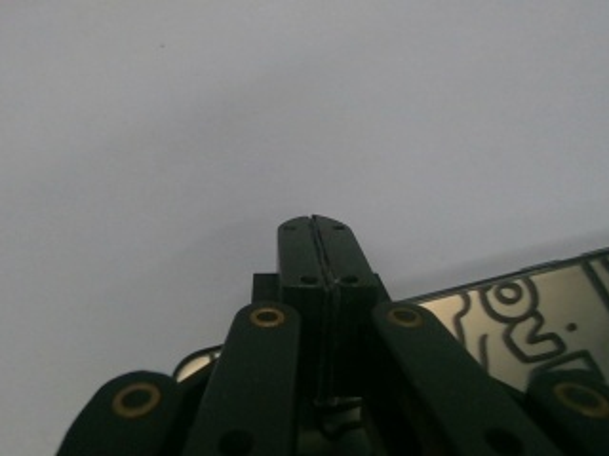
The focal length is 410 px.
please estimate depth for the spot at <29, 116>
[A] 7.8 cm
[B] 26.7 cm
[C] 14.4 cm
C

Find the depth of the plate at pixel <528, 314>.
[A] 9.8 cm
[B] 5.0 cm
A

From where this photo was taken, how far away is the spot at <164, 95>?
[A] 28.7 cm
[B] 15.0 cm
B

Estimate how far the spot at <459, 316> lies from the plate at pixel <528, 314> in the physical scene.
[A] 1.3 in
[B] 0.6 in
B

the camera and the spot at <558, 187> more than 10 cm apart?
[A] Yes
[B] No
A

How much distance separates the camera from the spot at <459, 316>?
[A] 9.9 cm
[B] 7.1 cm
A

